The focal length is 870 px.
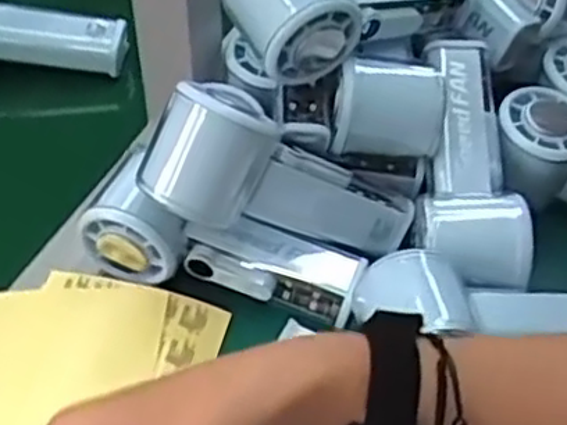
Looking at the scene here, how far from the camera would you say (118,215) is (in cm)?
45.6

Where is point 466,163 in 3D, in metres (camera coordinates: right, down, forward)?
(0.106, -0.029, 0.499)

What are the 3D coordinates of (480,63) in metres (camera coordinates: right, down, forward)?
(0.120, -0.091, 0.520)

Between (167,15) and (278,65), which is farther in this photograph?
(167,15)

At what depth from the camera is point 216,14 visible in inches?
20.12

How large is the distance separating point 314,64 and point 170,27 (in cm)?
9.1

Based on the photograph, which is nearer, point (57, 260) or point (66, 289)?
point (66, 289)

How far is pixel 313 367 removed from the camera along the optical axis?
0.33m

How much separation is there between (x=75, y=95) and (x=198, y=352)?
0.25 m

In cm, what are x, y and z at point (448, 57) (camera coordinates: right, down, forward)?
(9.9, -9.3, 51.5)

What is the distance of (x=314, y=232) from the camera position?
48.1 cm

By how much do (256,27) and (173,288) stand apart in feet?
0.49

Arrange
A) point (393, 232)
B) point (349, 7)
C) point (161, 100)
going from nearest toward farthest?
point (349, 7) < point (393, 232) < point (161, 100)

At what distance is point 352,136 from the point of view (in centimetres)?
47.8

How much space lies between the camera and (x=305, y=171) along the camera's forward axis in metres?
0.46

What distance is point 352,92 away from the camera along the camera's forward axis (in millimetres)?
472

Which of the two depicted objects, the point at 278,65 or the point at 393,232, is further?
the point at 393,232

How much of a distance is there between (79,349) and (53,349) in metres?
0.01

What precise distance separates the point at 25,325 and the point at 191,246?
0.10m

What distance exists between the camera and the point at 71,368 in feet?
1.47

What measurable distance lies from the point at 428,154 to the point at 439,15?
8.9 cm

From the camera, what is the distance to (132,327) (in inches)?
18.25

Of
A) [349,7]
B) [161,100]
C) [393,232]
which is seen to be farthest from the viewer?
[161,100]
